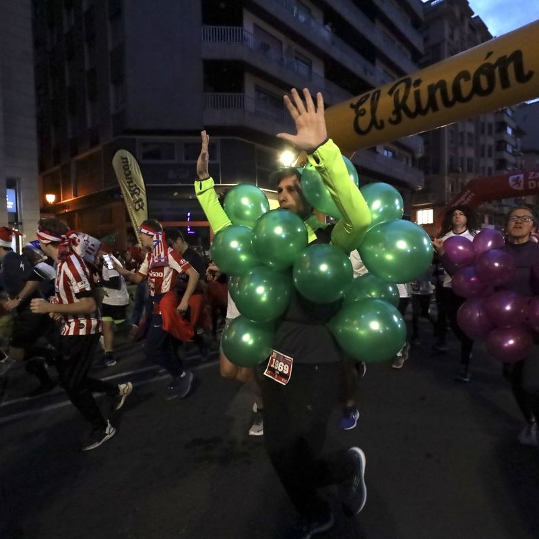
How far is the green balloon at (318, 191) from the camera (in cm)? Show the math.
Endpoints: (306, 165), (335, 219)
Real size ≈ 30.0 cm
Size in pixels = √((335 − 306)² + (219 − 165)²) = 61 px
Focal length ≈ 440 px
Distance = focal length × real size ÷ size in pixels = 440 × 30.0 ÷ 61 = 216.4 cm
